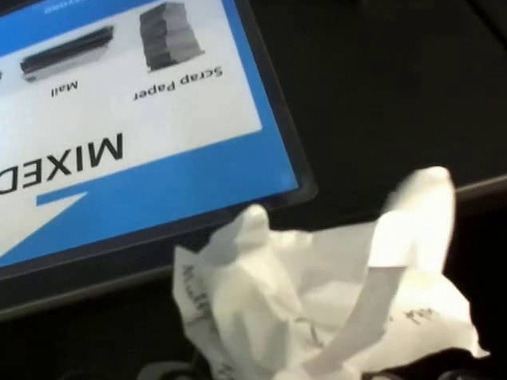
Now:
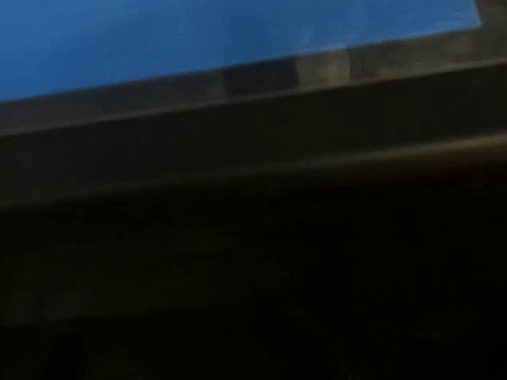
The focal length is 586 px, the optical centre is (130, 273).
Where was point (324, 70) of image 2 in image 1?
[241, 209]
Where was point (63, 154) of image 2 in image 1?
[135, 256]
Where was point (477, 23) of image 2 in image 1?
[296, 185]
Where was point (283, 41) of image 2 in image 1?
[223, 199]
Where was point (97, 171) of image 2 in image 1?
[150, 261]
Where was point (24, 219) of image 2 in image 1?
[120, 286]
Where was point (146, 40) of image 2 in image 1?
[165, 205]
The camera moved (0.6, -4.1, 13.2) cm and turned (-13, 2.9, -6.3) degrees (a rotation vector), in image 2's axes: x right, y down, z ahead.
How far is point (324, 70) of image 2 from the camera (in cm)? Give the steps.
Same point in image 1: (241, 209)
Lens distortion: small
With the camera's turn undone = (241, 209) rotated by (13, -2.9, 6.3) degrees = (229, 82)
Shift in x = 229 − 324 = -95 px
Pixels from centre = 229 − 130 = 99 px
Depth = (focal length × move right − pixels from centre × move ahead) ÷ shift = (586 × 0.6 − 99 × 13.2) ÷ (-95) = (351.6 − 1306.8) ÷ (-95) = -955.2 ÷ (-95) = 10.1 cm
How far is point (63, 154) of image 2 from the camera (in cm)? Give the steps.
Same point in image 1: (135, 256)
Lens distortion: small
With the camera's turn undone = (135, 256) rotated by (13, -2.9, 6.3) degrees = (114, 119)
Shift in x = 114 − 63 = 51 px
Pixels from centre = 114 − 130 = -16 px
Depth = (focal length × move right − pixels from centre × move ahead) ÷ shift = (586 × 0.6 − (-16) × 13.2) ÷ 51 = (351.6 − (-211.2)) ÷ 51 = 562.8 ÷ 51 = 11.0 cm
